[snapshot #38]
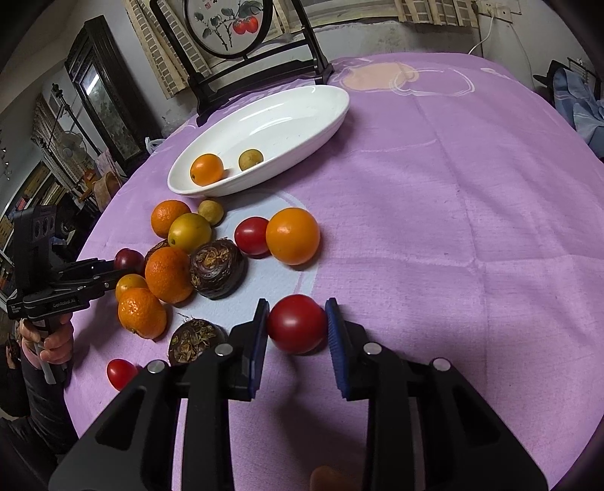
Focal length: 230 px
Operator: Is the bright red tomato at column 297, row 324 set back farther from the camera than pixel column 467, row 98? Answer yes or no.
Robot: no
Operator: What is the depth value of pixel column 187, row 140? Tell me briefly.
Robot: About 17.6 inches.
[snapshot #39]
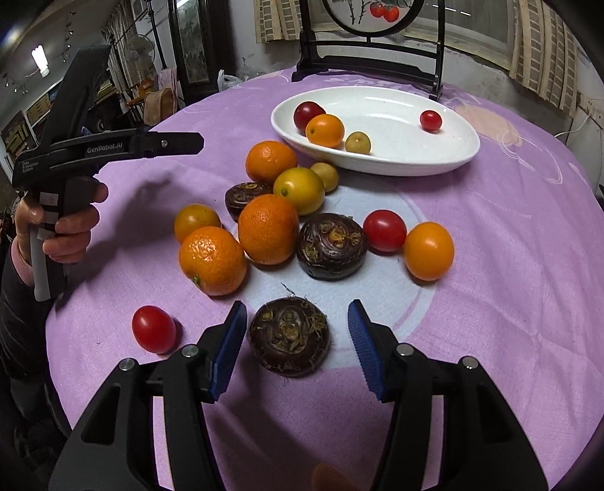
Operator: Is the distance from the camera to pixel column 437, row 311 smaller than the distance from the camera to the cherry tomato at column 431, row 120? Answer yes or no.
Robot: yes
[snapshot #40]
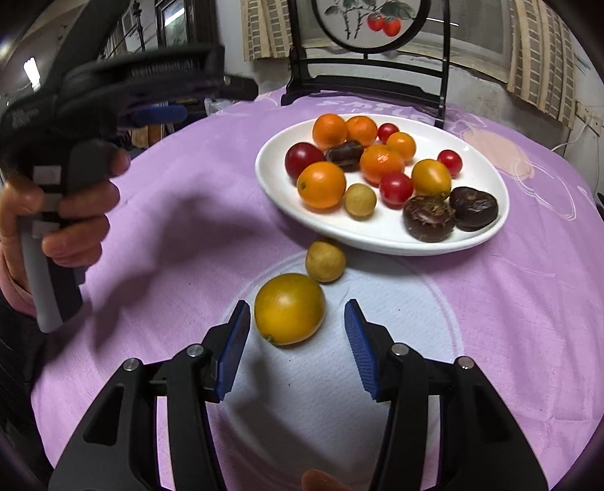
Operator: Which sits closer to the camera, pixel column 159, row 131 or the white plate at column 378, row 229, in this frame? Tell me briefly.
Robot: The white plate at column 378, row 229, I think.
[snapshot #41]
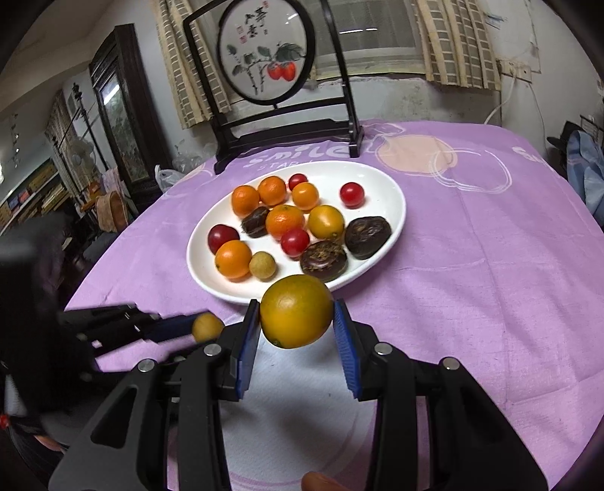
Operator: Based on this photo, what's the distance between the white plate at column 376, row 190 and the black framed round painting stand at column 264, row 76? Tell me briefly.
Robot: About 15.0 inches, straight-line.
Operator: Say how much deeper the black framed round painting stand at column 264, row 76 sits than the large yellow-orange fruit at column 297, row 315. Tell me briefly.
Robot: The black framed round painting stand at column 264, row 76 is farther by 12.0 inches.
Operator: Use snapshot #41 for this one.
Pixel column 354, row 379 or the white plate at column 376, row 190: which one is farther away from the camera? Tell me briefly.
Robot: That's the white plate at column 376, row 190.
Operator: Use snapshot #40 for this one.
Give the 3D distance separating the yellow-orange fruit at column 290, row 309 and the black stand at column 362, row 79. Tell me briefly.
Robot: My estimate is 20.1 inches.
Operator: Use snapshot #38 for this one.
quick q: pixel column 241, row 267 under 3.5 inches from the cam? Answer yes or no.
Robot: no
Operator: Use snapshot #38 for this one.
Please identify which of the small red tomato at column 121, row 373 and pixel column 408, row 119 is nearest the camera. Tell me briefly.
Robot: The small red tomato at column 121, row 373, it seems.
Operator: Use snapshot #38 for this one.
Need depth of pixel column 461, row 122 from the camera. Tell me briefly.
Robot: Estimated at 7.2 inches.
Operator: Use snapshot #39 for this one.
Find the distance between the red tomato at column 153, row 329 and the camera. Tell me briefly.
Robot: The camera is 4.3 inches from the red tomato at column 153, row 329.
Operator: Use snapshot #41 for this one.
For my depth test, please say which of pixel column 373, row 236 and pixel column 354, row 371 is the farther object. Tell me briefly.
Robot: Pixel column 373, row 236 is farther.
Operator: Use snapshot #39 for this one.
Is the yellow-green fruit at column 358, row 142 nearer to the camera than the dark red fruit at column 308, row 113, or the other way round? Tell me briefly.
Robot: Should be the yellow-green fruit.
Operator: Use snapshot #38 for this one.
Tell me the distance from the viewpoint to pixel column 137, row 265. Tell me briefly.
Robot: 8.1 inches or so.
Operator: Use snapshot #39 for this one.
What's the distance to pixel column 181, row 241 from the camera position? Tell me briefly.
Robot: Somewhere near 6.0 inches.
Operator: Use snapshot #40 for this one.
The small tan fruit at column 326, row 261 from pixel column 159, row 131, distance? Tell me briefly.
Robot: Just about 74.5 inches.
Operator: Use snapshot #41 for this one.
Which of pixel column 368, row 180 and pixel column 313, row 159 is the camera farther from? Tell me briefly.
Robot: Pixel column 313, row 159 lies farther out.
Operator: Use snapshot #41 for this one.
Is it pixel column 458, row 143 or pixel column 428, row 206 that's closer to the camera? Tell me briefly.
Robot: Pixel column 428, row 206 is nearer.
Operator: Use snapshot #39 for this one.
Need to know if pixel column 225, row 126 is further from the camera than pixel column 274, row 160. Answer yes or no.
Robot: yes
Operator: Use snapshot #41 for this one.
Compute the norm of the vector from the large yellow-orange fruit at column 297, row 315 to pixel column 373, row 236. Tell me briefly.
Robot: I'd say 4.5 inches.
